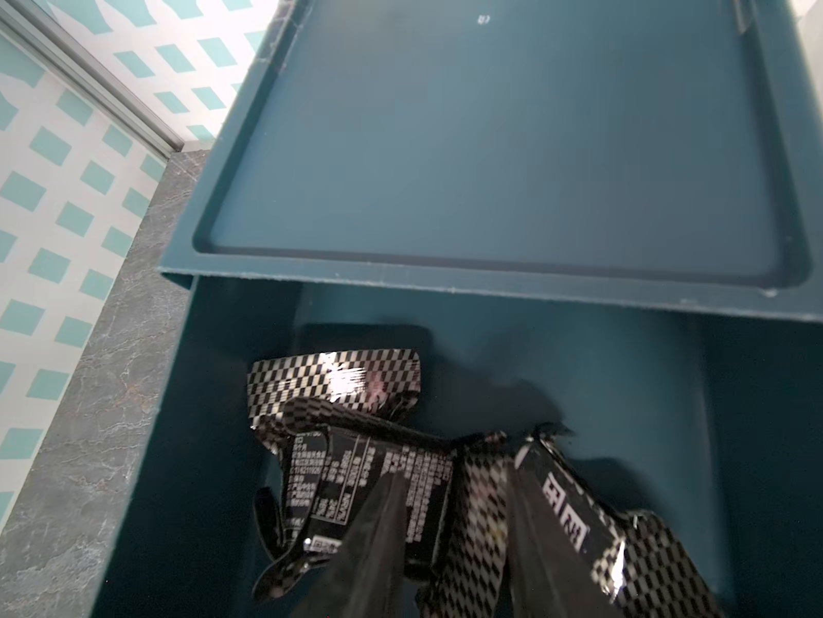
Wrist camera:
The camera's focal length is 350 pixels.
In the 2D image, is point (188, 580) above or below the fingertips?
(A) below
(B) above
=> A
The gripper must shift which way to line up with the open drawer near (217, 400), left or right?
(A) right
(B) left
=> B
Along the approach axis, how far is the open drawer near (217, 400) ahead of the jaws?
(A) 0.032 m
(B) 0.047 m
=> A
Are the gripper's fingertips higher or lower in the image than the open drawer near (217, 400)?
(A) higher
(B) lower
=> B
